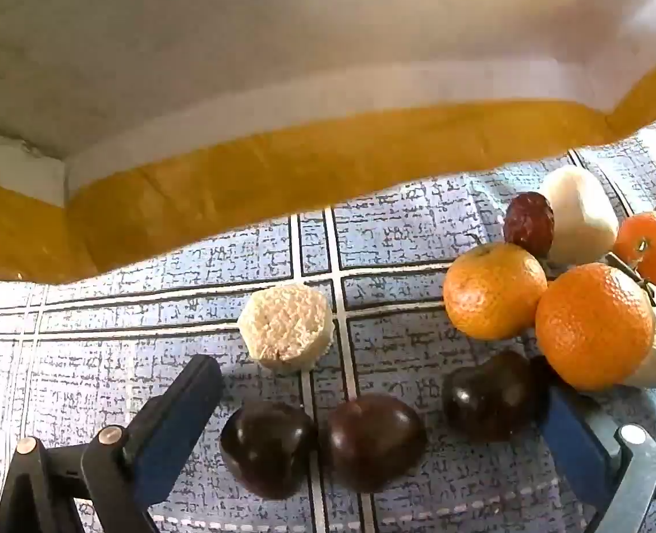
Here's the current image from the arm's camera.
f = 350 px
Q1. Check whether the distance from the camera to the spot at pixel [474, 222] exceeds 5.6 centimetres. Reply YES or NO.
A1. YES

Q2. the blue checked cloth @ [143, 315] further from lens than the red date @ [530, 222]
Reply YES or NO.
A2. YES

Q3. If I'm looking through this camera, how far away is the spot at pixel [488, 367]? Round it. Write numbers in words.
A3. Nine centimetres

